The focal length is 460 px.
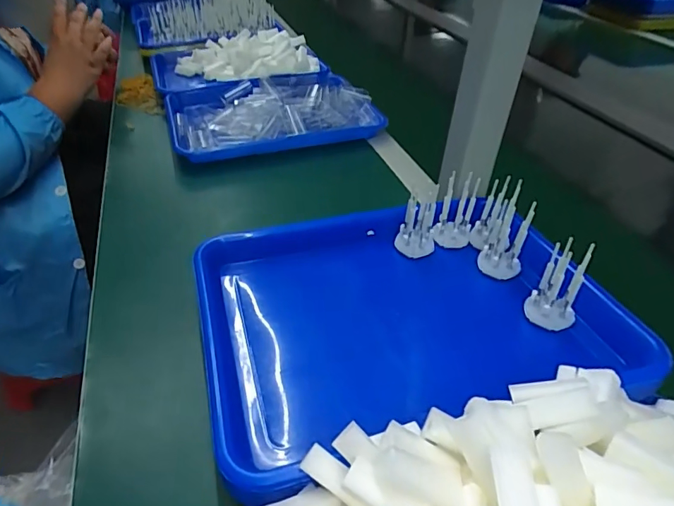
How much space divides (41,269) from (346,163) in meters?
0.621

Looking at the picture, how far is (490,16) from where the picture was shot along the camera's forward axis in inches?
16.76

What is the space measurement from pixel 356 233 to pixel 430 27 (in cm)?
183.4

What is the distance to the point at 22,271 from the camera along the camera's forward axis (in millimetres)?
843

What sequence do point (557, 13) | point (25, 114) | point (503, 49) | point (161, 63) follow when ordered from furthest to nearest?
point (557, 13) > point (161, 63) > point (25, 114) > point (503, 49)

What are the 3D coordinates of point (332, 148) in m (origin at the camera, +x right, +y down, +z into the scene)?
(-0.008, -0.166, 0.732)

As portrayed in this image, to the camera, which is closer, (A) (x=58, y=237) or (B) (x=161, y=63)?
(A) (x=58, y=237)

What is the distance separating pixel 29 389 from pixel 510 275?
1.266m

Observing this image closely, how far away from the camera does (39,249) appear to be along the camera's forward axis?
0.838 metres

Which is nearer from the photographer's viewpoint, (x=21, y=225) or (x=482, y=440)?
(x=482, y=440)

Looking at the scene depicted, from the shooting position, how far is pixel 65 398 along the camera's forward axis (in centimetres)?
119.4

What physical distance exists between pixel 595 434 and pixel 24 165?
0.850 meters

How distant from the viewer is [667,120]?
5.456 ft

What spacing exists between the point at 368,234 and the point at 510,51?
0.709 feet

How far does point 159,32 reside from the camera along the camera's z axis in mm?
1117

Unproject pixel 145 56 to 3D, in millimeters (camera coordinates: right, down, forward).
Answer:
(-431, -441, 1011)

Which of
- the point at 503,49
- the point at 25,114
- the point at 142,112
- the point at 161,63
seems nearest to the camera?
the point at 503,49

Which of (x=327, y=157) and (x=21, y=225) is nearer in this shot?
(x=327, y=157)

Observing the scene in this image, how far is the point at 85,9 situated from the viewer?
841 millimetres

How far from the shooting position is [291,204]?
694 millimetres

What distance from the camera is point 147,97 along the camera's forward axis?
0.877m

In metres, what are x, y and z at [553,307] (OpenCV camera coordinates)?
(0.180, 0.046, 0.399)

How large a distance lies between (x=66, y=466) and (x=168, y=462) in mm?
212
